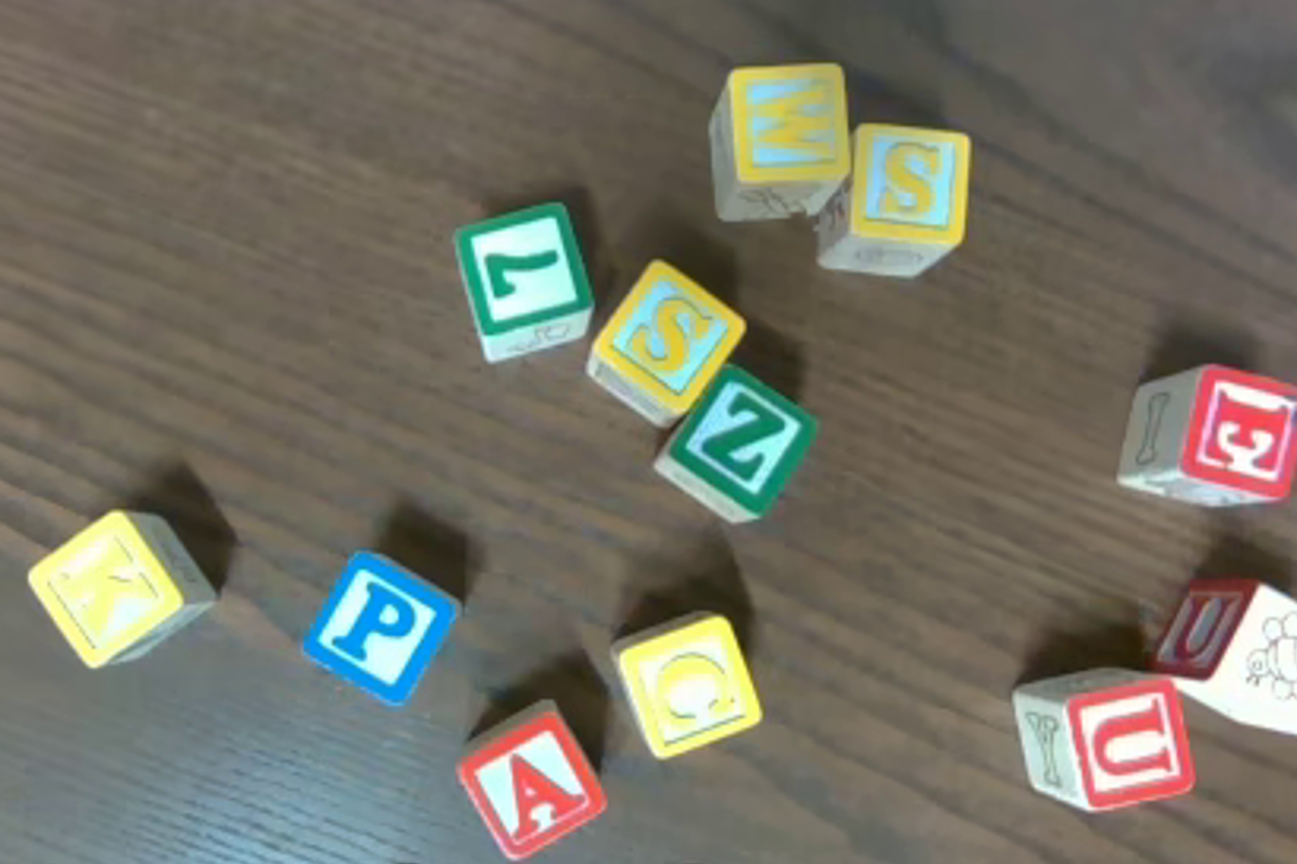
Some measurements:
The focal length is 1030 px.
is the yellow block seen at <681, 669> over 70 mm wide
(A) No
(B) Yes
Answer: A
